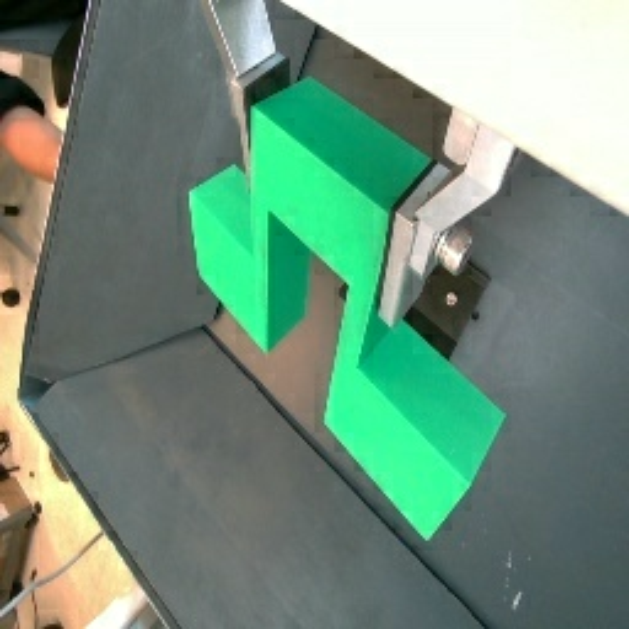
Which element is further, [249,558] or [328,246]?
[249,558]

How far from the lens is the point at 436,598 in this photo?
40.5 cm

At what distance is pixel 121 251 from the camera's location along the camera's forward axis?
1.515 ft

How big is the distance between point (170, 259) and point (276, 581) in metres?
0.31

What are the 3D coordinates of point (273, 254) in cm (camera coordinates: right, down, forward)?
(-1.5, -1.9, 16.7)

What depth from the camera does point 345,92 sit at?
0.42 m

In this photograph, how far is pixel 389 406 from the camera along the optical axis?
0.474 ft

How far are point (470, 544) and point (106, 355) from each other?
0.47 m

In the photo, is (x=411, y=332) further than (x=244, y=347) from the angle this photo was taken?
No

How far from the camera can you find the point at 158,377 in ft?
1.64

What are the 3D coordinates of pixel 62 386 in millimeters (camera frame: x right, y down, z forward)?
(-317, 71, 492)

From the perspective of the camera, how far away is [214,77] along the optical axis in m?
0.42

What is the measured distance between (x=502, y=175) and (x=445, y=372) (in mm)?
76

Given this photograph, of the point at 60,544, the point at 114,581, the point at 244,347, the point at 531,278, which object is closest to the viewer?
the point at 531,278

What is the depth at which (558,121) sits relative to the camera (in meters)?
0.06

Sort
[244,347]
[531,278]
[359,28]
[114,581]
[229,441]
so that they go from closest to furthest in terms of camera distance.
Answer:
[359,28] < [531,278] < [229,441] < [244,347] < [114,581]

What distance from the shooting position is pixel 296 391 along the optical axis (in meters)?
0.48

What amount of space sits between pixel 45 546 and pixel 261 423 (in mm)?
2691

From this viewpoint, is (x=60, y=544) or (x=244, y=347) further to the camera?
(x=60, y=544)

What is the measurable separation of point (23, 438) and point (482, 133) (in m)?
3.04

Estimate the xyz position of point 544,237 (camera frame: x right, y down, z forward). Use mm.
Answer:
(219, -53, 351)

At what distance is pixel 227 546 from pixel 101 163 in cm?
34.8

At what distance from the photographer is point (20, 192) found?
2179 mm
